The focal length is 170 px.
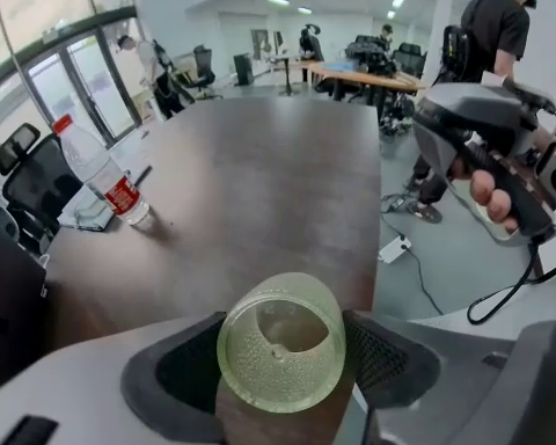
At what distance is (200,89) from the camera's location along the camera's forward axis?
293.5cm

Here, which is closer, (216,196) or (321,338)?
(321,338)

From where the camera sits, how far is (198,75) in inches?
107.10

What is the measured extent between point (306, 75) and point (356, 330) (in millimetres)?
4916

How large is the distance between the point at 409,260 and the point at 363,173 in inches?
42.74

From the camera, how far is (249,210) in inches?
10.93

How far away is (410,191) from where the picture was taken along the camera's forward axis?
1.394 m

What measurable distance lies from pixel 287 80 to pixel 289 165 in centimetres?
364.5

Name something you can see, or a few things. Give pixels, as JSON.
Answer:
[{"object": "pale green translucent cup", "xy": [283, 340]}]

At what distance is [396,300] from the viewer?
882 millimetres

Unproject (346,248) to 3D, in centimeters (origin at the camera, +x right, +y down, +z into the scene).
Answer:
(9.2, 3.5, 22.3)

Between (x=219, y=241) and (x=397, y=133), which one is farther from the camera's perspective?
(x=397, y=133)

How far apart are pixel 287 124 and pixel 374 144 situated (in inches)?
9.19

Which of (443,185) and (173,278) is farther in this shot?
(443,185)

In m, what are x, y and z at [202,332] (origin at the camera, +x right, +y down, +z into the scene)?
(-0.033, 0.047, 0.064)

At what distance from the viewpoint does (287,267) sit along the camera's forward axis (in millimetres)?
217

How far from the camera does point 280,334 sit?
72 mm

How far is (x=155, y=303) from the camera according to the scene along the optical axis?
0.659ft
